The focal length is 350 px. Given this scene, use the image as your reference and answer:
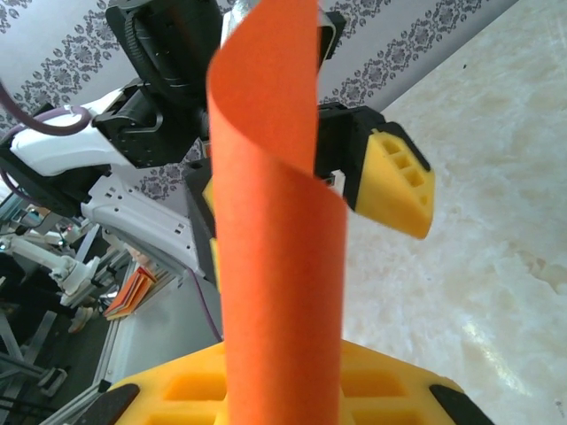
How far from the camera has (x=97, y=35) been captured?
0.639 meters

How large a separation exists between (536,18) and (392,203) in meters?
0.702

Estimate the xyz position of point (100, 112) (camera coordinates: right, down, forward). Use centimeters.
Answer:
(-16.9, -9.5, 31.8)

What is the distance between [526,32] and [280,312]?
807 mm

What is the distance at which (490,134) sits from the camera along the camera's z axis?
529 mm

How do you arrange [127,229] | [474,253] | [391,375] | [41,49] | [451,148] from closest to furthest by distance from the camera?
[391,375]
[474,253]
[127,229]
[451,148]
[41,49]

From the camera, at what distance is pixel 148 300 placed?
0.903 meters

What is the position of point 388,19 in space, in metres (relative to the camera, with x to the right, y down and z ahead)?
(0.209, -0.395, 0.691)

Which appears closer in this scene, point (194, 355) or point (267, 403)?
point (267, 403)

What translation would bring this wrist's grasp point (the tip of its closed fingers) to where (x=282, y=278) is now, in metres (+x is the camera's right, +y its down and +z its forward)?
(-0.001, -0.027, -0.048)

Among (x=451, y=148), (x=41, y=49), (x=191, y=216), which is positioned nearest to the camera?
(x=191, y=216)

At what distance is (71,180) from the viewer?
451 mm

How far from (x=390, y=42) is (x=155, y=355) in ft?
2.658

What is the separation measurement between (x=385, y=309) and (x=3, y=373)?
2.497 metres

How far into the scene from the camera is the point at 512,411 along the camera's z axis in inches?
12.09

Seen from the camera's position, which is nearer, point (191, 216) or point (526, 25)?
point (191, 216)

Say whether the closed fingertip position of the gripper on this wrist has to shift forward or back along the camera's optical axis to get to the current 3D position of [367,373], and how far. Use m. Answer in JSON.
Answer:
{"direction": "back", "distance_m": 0.024}

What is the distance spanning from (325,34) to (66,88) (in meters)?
0.714

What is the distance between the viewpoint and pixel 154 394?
6.1cm

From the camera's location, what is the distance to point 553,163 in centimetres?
43.2

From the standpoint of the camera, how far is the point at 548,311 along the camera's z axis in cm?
33.7

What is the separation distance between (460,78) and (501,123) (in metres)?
0.185

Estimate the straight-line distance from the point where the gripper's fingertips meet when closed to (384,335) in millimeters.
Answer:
376

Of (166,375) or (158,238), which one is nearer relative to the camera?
(166,375)

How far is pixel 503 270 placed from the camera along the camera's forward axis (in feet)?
1.275

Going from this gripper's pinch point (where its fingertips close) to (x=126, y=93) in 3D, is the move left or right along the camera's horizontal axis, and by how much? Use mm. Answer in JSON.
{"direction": "left", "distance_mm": 133}

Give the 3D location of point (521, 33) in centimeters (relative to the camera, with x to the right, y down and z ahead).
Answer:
(43.7, -33.8, 63.5)
